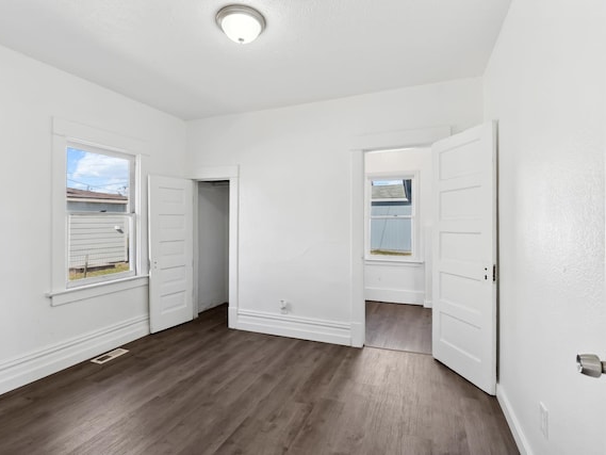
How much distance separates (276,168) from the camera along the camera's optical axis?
4.08 metres

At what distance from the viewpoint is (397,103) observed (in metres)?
3.55

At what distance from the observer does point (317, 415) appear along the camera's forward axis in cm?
235

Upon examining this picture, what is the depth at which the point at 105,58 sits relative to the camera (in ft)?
9.29

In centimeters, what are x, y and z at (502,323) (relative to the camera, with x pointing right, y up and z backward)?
(150, -72, -252)

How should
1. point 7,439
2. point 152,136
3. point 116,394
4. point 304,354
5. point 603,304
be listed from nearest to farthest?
point 603,304
point 7,439
point 116,394
point 304,354
point 152,136

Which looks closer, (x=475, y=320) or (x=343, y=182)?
(x=475, y=320)

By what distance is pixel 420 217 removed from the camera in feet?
18.4

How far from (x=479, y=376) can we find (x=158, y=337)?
3396mm

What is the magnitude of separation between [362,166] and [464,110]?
3.73 feet

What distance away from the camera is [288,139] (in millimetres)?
4028

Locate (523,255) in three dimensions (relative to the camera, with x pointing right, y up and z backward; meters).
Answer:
(1.30, -0.16, -1.98)

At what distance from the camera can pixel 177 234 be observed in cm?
432

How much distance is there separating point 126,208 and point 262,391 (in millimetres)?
2643

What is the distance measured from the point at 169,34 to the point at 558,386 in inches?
126

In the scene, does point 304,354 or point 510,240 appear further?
point 304,354

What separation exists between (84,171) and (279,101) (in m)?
2.25

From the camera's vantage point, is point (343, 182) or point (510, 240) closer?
point (510, 240)

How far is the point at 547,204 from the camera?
159cm

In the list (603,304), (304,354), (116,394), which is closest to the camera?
(603,304)

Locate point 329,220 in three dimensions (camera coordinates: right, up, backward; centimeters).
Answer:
(31, 9, -383)

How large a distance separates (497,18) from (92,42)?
3058mm
